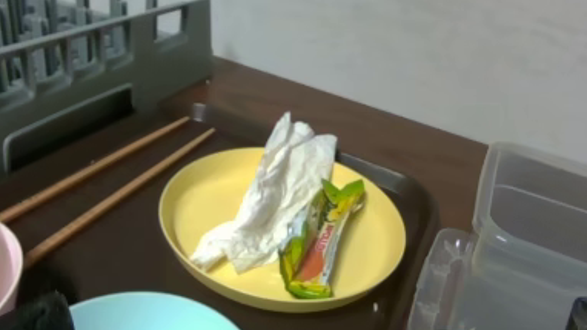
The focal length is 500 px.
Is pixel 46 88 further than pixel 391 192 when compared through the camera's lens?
No

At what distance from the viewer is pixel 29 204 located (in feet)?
1.21

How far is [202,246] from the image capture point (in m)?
0.34

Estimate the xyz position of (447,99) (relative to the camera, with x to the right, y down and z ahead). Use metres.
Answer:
(0.186, -0.079, 0.590)

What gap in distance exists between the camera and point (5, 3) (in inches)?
25.35

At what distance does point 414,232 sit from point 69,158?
0.972ft

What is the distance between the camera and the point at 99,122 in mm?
479

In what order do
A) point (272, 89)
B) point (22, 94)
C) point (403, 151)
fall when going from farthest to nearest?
1. point (272, 89)
2. point (403, 151)
3. point (22, 94)

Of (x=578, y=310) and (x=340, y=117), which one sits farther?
(x=340, y=117)

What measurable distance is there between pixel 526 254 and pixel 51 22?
2.091ft

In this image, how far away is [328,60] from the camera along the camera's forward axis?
0.64 metres

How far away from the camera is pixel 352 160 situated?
0.48 m

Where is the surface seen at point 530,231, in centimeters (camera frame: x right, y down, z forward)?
(18.4, 5.1, 37.8)

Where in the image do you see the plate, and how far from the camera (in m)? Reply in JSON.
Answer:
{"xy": [380, 229], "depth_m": 0.389}

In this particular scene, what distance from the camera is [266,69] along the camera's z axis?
68.2cm

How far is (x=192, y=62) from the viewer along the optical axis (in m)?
0.60

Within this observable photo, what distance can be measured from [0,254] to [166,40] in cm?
32.5

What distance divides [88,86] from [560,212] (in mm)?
408
